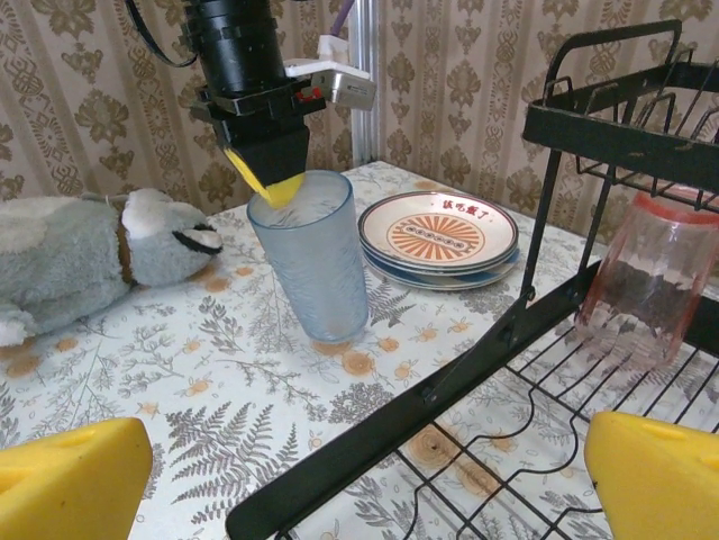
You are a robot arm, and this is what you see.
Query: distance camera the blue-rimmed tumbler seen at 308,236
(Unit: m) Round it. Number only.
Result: 0.32
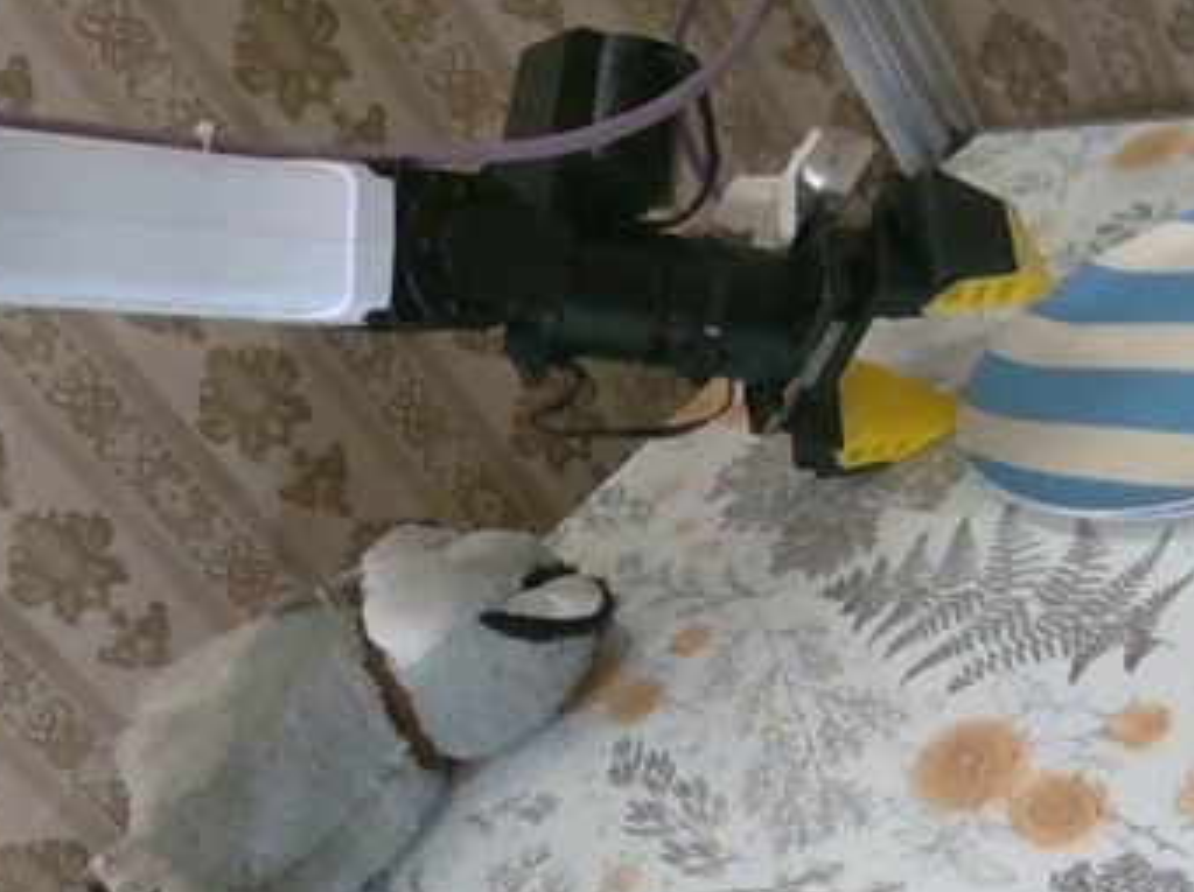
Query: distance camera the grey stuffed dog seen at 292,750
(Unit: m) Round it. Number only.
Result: 0.60
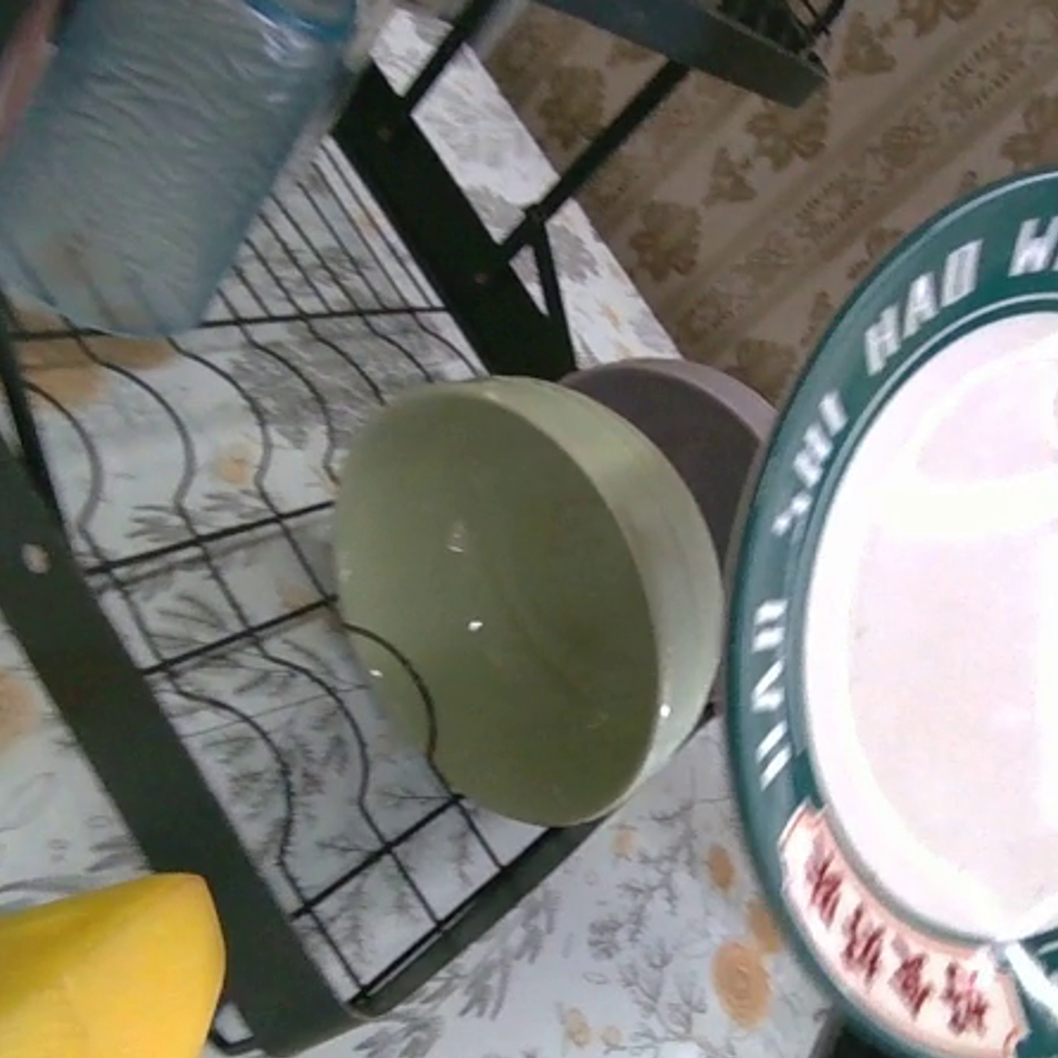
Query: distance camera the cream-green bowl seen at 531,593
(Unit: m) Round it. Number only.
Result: 0.35
